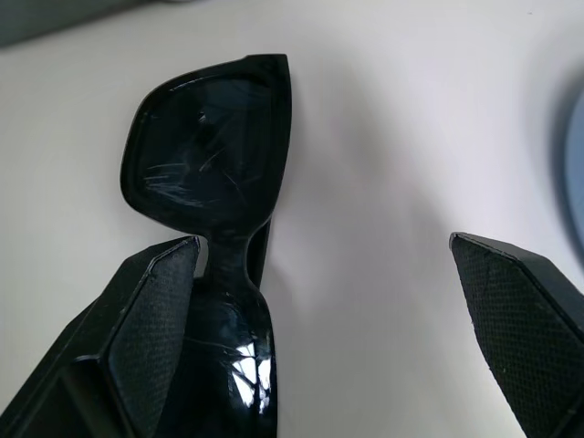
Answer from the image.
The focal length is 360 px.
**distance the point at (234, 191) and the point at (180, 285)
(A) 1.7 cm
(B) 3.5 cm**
(B) 3.5 cm

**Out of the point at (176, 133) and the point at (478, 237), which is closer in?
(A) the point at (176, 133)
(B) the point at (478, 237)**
(B) the point at (478, 237)

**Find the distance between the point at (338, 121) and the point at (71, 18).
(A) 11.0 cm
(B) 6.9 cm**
(A) 11.0 cm

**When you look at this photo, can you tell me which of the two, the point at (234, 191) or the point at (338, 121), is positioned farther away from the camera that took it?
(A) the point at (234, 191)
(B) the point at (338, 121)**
(B) the point at (338, 121)

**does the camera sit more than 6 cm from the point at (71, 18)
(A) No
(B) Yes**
(B) Yes

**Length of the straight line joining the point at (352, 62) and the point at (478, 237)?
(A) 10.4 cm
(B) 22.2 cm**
(A) 10.4 cm

